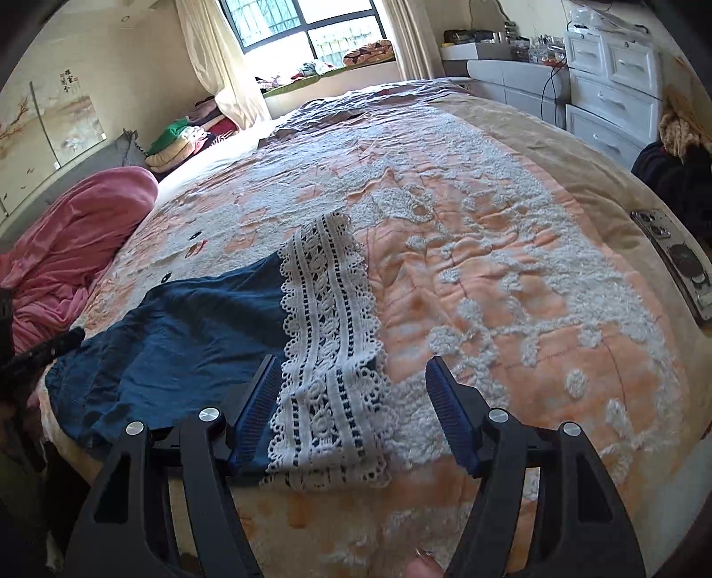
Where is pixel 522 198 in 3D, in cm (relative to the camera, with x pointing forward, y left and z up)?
(23.1, -17.4, 9.7)

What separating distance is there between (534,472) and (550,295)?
0.12m

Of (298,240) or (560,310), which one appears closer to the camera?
(560,310)

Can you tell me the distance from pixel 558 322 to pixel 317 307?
16.2 centimetres

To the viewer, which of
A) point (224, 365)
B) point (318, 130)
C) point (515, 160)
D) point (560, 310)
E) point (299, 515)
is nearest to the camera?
point (299, 515)

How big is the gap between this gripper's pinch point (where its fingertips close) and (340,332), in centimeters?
4.1

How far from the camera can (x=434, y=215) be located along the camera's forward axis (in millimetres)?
250

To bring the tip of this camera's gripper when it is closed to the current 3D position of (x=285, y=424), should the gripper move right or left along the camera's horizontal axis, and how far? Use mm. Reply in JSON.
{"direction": "left", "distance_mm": 38}

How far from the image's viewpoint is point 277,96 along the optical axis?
2217 millimetres

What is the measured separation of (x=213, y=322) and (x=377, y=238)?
0.17 metres

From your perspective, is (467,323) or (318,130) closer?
(467,323)

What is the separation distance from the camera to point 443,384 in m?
0.09

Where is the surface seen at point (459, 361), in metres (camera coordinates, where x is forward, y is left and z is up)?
(0.141, -0.059, -0.038)

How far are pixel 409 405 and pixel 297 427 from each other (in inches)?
2.35

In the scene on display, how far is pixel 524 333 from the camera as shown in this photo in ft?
0.46

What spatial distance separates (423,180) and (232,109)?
2.67 m

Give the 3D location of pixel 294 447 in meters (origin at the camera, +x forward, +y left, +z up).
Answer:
(0.120, 0.030, -0.079)

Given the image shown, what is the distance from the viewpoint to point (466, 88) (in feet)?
5.10

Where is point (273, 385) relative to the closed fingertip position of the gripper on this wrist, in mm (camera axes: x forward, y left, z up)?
(-27, 33, -1)

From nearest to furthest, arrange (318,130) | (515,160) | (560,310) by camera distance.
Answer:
(560,310), (515,160), (318,130)

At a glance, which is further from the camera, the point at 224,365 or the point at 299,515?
the point at 224,365

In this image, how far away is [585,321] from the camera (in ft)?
0.41

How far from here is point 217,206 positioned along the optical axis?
50.7 centimetres

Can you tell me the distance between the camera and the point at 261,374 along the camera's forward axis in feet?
0.31

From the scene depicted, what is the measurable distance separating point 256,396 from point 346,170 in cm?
38.7

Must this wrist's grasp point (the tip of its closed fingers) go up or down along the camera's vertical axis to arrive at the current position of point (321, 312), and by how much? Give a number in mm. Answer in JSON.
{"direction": "up", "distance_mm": 23}

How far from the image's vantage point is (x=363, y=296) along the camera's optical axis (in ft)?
0.59
